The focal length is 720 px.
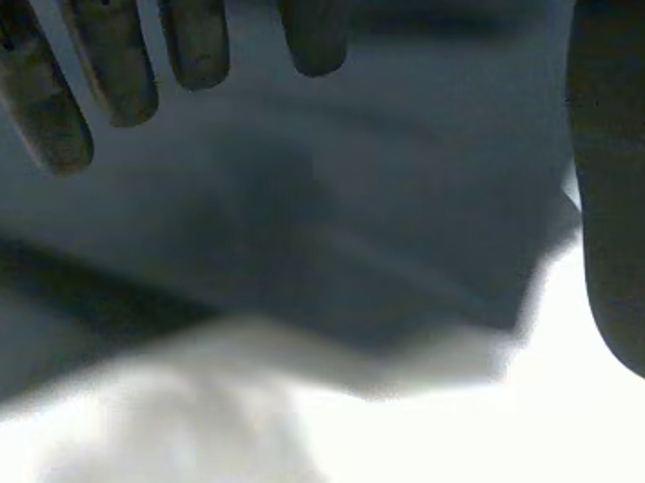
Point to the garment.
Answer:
(278, 213)

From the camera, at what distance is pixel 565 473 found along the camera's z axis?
362 millimetres

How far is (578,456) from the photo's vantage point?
1.199 feet

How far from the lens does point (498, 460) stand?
14.39 inches

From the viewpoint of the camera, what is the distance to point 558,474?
1.186ft

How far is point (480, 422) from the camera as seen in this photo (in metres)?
0.375

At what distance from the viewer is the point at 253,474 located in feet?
1.195
